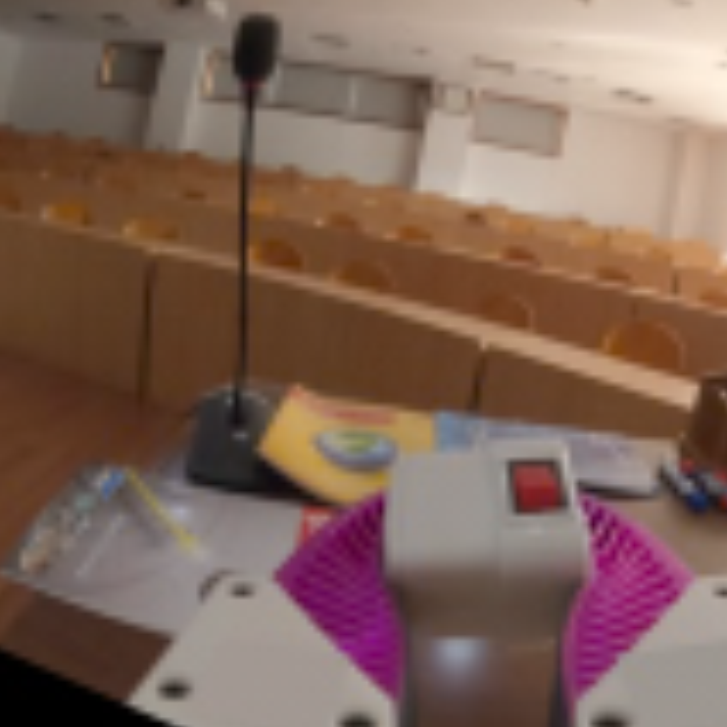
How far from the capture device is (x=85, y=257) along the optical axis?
109.22 inches

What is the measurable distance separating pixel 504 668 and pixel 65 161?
589.3 centimetres

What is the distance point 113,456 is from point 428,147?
5.760 meters

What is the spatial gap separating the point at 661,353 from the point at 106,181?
460.6 centimetres

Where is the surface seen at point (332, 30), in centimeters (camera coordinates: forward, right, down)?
(504.0, -40.7, -307.0)

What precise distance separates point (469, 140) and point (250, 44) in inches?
274.36

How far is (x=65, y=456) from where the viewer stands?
217.7 centimetres

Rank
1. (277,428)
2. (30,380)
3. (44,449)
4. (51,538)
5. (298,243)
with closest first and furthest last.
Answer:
(51,538), (277,428), (44,449), (30,380), (298,243)

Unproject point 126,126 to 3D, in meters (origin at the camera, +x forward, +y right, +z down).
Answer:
(7.061, -3.267, -2.906)

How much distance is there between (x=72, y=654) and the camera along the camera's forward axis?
31.4 centimetres

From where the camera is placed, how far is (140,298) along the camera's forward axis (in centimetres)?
279.1

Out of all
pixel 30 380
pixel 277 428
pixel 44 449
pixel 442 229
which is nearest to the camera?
pixel 277 428

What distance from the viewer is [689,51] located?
10.775ft

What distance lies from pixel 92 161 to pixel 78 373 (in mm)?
3064

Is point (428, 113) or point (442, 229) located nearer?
point (442, 229)

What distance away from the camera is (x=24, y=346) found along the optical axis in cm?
296.9

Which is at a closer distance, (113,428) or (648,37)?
(113,428)

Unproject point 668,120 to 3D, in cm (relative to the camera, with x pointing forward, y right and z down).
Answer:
(610.9, 361.8, -288.0)

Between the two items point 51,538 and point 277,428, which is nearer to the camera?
point 51,538

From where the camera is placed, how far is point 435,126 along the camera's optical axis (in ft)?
22.264

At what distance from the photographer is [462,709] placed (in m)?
0.335

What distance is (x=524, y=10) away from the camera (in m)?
3.283

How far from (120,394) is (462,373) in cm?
181.4
